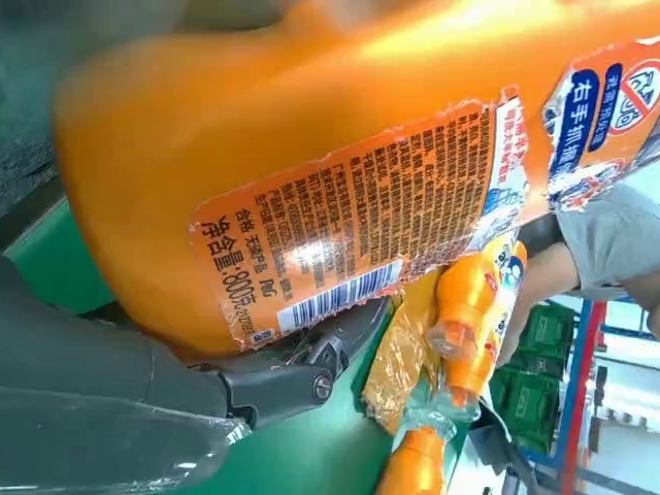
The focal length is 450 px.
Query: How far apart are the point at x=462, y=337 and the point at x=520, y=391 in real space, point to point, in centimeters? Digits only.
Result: 229.1
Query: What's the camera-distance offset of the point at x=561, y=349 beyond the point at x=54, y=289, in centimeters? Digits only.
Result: 250.0
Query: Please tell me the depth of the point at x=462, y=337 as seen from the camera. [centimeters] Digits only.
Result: 55.4
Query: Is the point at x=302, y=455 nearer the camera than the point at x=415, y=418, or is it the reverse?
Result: point at x=302, y=455
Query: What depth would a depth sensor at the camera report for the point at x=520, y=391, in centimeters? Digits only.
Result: 255.0
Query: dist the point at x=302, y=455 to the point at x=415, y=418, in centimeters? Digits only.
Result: 25.6
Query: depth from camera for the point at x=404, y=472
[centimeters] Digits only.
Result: 49.5
